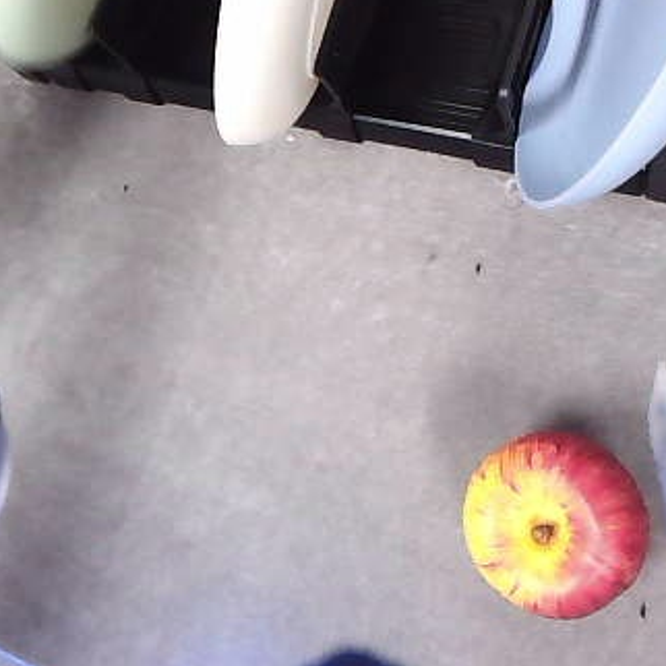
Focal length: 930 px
shift to point the jaws at the apple:
83mm right, 153mm down
the plate near 592,81 left/right from fingers:
117mm right
axial distance tip to the plate near 592,81:
308mm
